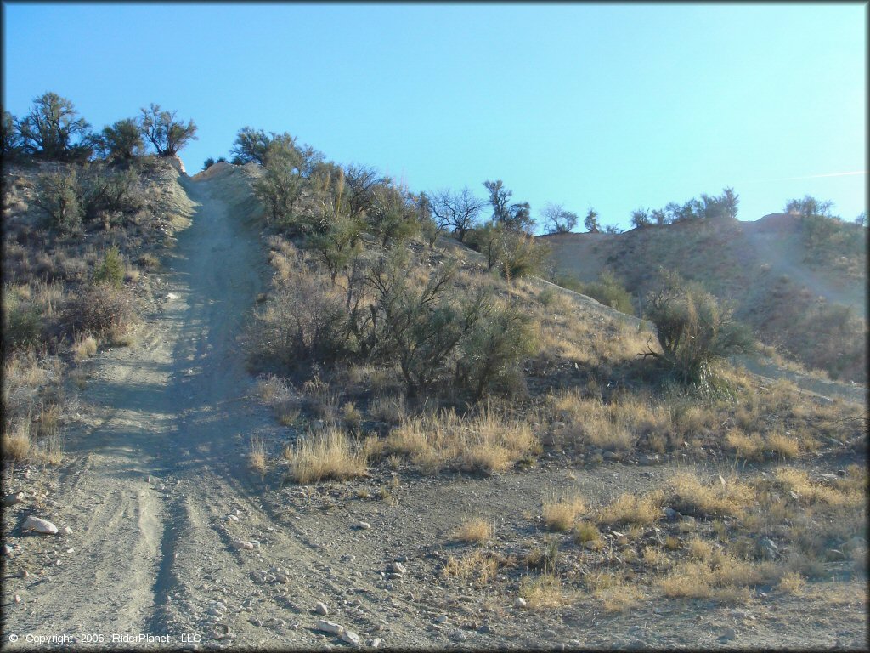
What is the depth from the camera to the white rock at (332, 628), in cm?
518.8
